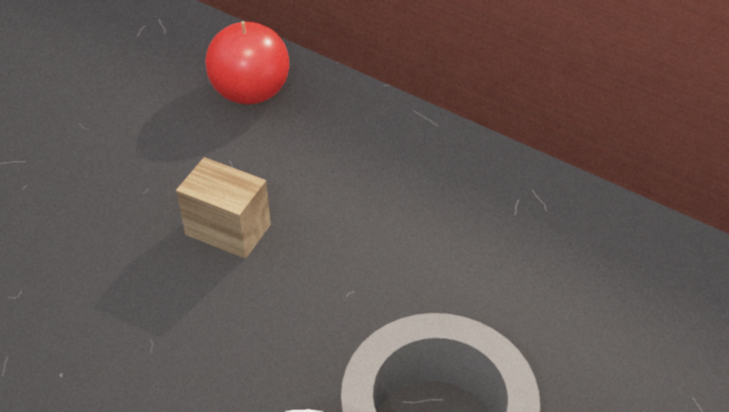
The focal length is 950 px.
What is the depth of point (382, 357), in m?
0.550
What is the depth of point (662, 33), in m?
1.026
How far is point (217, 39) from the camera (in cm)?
73.6
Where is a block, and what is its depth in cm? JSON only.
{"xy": [224, 207], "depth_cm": 63.0}
